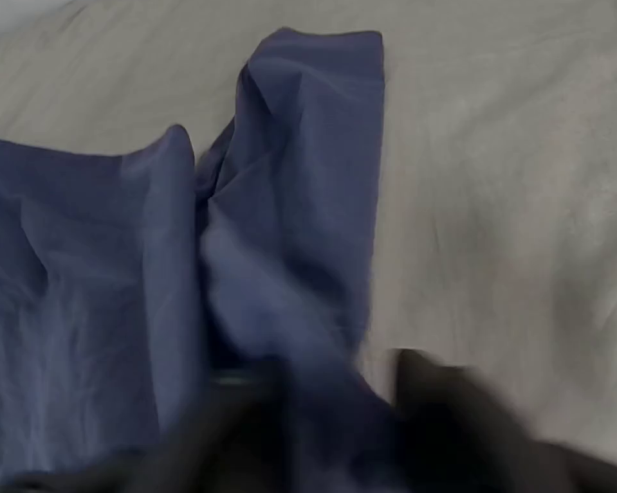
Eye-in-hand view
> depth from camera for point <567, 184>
around 15 cm
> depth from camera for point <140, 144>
around 24 cm
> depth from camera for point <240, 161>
around 17 cm
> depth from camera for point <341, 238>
around 14 cm
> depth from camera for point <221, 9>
around 33 cm
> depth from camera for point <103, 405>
around 14 cm
